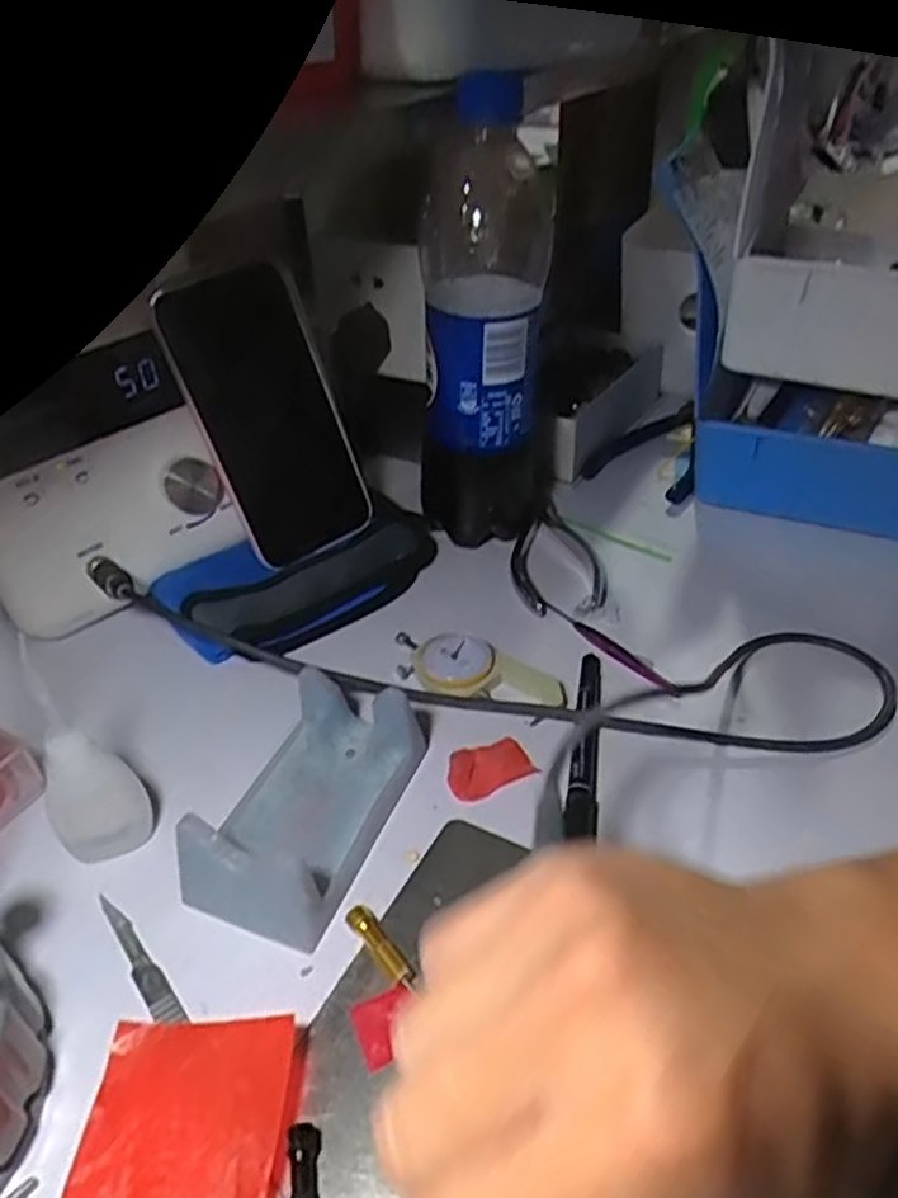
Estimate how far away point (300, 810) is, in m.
0.31
